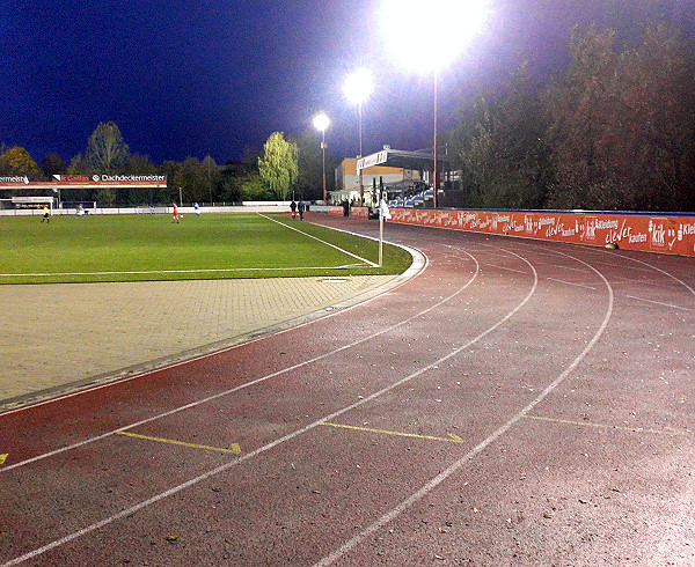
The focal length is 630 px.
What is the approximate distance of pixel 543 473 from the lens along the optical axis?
478cm

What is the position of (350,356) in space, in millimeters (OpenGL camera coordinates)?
(38, -971, -8352)

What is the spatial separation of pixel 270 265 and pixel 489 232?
19907 millimetres

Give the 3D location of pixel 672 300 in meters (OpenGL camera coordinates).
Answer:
(6.49, -0.34, -12.64)

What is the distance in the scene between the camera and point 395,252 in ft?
78.2

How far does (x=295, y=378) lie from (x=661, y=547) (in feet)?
14.5

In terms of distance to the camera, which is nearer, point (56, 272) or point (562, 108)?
point (56, 272)

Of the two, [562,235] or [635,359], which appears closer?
[635,359]

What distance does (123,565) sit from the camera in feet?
11.8

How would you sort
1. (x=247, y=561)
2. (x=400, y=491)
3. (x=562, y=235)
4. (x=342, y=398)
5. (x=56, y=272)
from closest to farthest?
(x=247, y=561) < (x=400, y=491) < (x=342, y=398) < (x=56, y=272) < (x=562, y=235)

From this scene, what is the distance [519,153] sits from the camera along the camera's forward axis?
4859 centimetres

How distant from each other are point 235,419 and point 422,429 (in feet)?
5.79

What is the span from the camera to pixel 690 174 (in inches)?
1230

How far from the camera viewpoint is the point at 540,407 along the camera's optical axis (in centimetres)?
627

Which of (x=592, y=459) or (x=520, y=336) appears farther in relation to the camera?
(x=520, y=336)

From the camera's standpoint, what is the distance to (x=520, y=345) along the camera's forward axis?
890 centimetres

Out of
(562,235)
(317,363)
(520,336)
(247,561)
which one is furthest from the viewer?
(562,235)

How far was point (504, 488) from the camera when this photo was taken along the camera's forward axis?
4516 millimetres

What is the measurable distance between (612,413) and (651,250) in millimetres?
19127

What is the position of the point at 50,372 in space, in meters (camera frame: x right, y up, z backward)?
(-3.59, -1.07, -7.64)

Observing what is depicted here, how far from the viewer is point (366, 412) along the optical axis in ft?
20.2

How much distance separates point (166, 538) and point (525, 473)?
8.57 ft

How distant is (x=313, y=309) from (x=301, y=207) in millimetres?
50637
